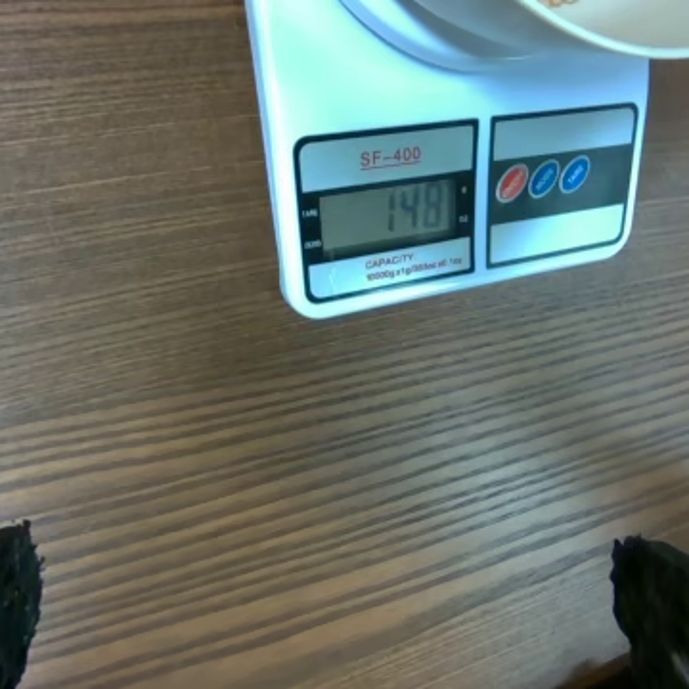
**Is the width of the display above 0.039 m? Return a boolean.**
false

